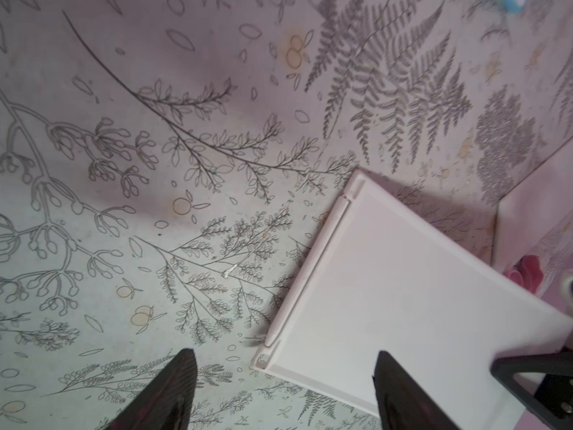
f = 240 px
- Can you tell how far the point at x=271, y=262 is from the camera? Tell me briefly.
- The point at x=271, y=262 lies at roughly 0.169 m from the camera.
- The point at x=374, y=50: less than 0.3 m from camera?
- Yes.
